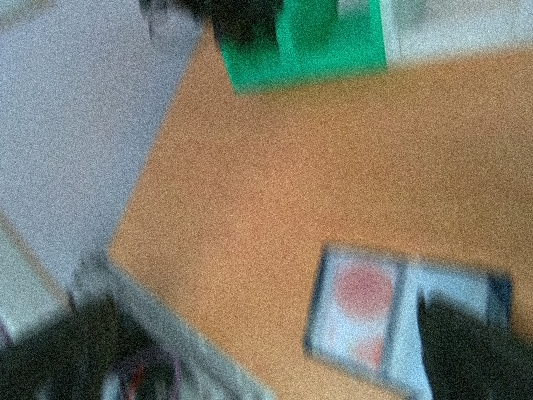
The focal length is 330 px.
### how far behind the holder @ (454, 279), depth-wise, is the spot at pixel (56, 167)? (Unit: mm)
381 mm

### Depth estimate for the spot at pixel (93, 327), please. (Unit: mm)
83 mm

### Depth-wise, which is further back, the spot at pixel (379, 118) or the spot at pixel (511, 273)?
the spot at pixel (379, 118)

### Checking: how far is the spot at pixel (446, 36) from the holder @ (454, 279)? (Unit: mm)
218 mm

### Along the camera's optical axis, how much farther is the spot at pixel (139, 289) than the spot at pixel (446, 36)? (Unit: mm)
236 mm

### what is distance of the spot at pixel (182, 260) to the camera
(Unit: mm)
488 mm

